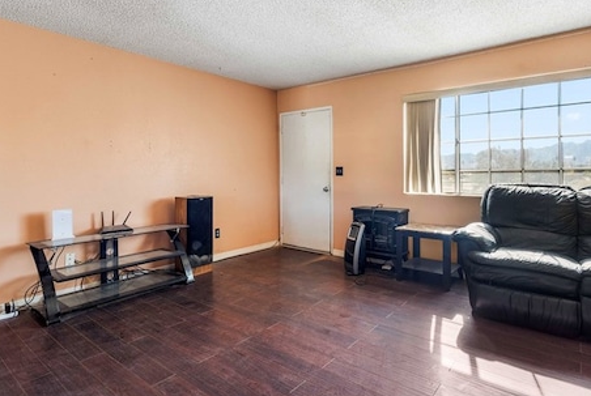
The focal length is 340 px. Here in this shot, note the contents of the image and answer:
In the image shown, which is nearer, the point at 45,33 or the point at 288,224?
the point at 45,33

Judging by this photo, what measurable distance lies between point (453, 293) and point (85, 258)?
3.66 meters

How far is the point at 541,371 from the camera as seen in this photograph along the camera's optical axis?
2027mm

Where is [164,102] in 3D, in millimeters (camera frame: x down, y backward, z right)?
(-1167, -4037, -1562)

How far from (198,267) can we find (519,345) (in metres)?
3.23

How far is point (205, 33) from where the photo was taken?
3114mm

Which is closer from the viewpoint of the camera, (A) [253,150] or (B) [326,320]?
(B) [326,320]

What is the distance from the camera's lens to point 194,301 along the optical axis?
3324 millimetres

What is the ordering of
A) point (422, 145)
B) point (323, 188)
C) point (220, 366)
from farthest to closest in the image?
1. point (323, 188)
2. point (422, 145)
3. point (220, 366)

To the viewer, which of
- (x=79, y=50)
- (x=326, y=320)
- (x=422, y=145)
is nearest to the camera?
(x=326, y=320)

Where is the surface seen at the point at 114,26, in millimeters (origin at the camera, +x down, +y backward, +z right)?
(-1575, -3024, -1639)

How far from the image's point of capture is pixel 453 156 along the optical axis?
3.87m

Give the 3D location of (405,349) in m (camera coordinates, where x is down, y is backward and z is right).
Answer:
(1.01, -2.34, 0.75)

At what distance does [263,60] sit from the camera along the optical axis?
390cm

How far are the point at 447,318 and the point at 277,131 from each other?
12.2 ft

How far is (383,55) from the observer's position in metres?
3.69

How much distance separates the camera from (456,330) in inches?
102

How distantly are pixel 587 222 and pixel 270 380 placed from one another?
288cm

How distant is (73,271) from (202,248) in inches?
49.8

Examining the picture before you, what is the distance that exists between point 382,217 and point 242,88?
2.75m

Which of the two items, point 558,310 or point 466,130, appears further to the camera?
point 466,130

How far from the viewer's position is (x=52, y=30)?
3131 millimetres

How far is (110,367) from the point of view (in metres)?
2.25
